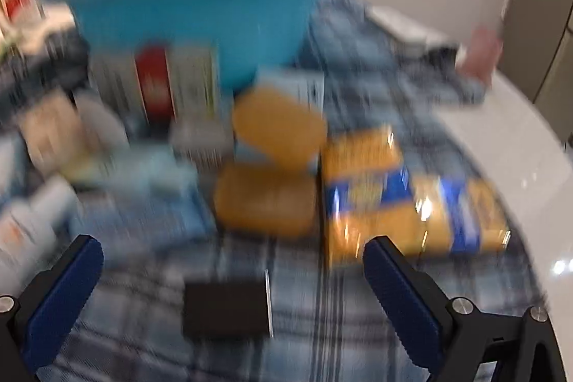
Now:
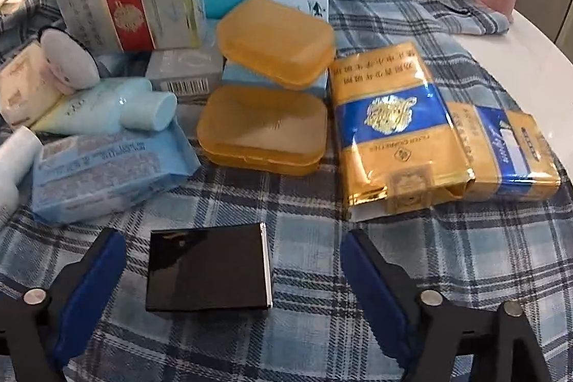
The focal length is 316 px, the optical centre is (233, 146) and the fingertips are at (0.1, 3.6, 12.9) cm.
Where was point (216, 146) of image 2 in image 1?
[228, 213]
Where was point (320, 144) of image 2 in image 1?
[309, 213]
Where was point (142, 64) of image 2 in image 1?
[163, 128]
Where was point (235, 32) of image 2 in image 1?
[246, 118]
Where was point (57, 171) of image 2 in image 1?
[96, 224]
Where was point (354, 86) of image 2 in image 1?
[340, 164]
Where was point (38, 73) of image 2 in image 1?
[69, 128]
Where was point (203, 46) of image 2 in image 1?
[217, 117]
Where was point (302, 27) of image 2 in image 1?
[301, 118]
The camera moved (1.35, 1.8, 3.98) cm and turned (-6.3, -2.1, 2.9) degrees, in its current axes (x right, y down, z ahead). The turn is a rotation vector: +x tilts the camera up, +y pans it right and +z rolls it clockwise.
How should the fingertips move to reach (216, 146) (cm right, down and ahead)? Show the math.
In image 1: (228, 213)
Lens distortion: small
Corrected for the turn = (228, 213) rotated by (6.3, 2.1, -2.9) degrees = (242, 177)
Parallax in y = 177 - 146 = 31 px
Pixels from centre = 177 - 146 = 31 px
Depth = (focal length * move down - pixels from centre * move ahead) / parallax = (316 * 1.8 - 31 * 3.98) / 31 = (568.8 - 123.38) / 31 = 445.42 / 31 = 14.4 cm
Right of the camera = (x - centre x) * depth / focal length = (216 - 233) * 14.4 / 316 = -0.8 cm
Down from the camera = (y - centre y) * depth / focal length = (146 - 146) * 14.4 / 316 = 0.0 cm
From the fingertips = (right, down, depth) - fingertips = (-0.8, 0.0, 14.4) - (0.1, 3.6, 12.9) = (-0.9, -3.6, 1.5) cm
Between the fingers? no
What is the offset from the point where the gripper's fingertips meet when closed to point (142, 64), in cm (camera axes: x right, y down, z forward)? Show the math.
In image 1: (163, 128)
Lens distortion: too large to triangulate
Estimated depth ~ 19.7 cm
Right of the camera ~ -6.0 cm
Down from the camera ~ -5.4 cm
From the fingertips = (right, down, depth) - fingertips = (-6.0, -5.4, 19.7) - (0.1, 3.6, 12.9) = (-6.1, -9.0, 6.8) cm
Between the fingers? no
